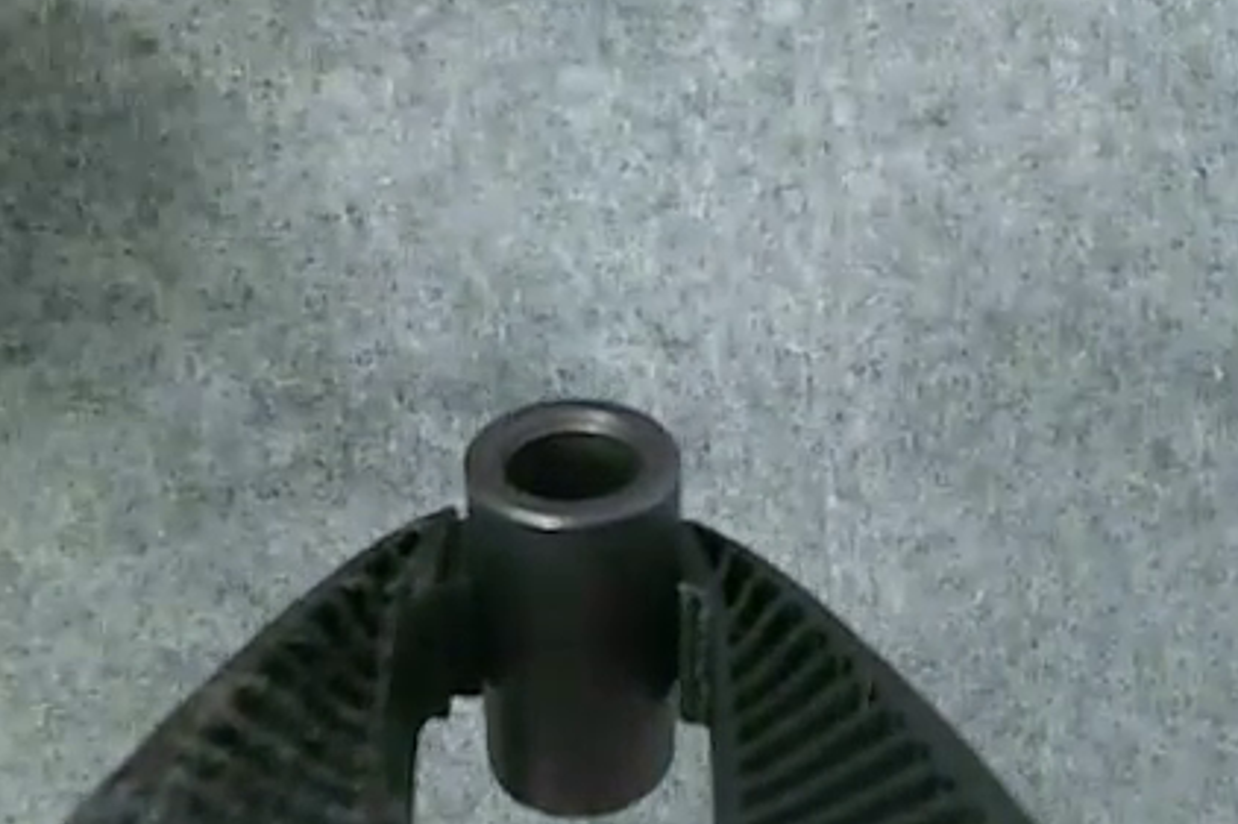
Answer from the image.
**Looking at the black sleeve, how wide is it?**
about 1.8 centimeters

**Can u tell how long the black sleeve is**
about 4.2 centimeters

